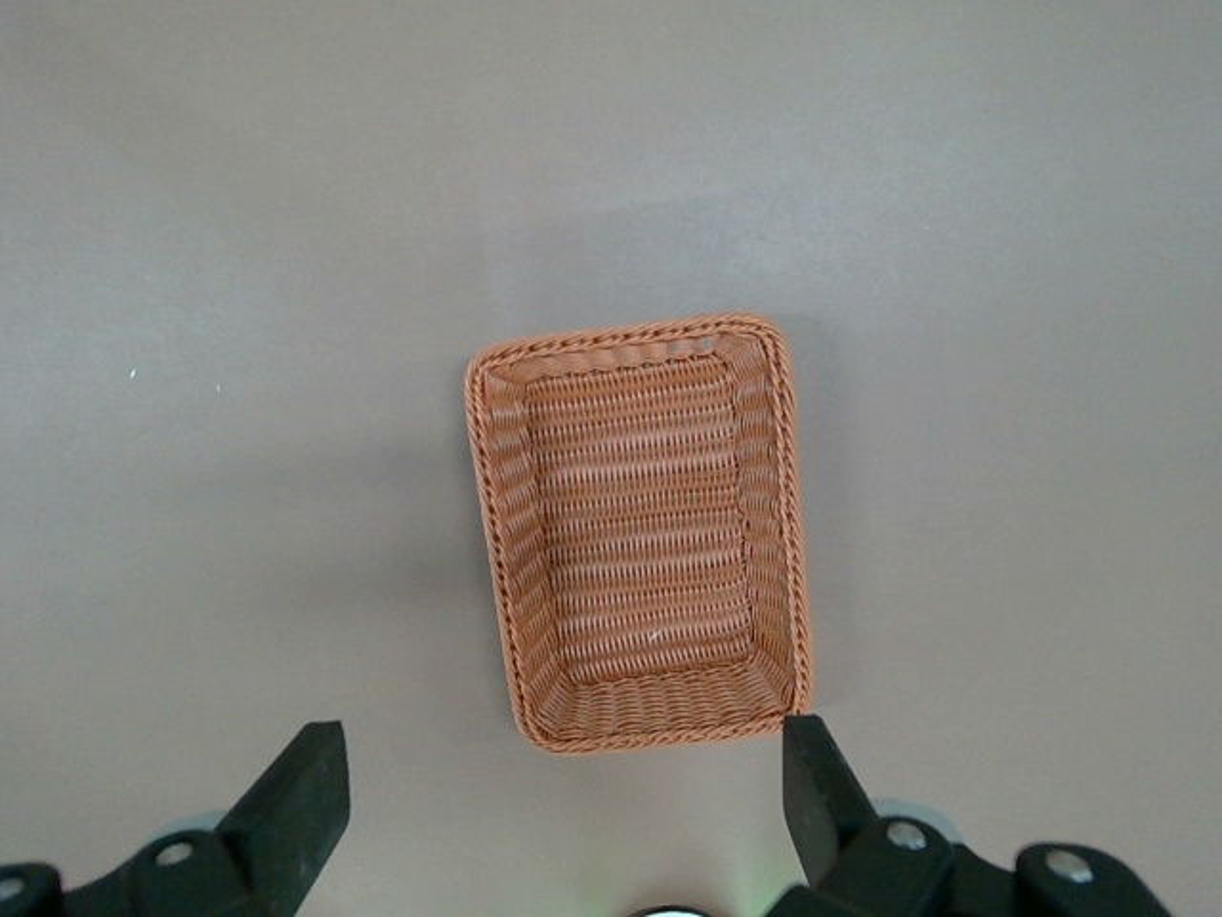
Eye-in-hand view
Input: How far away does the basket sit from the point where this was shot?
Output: 61.3 cm
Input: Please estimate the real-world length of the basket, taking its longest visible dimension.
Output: 33.8 cm
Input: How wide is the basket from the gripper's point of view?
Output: 24.0 cm
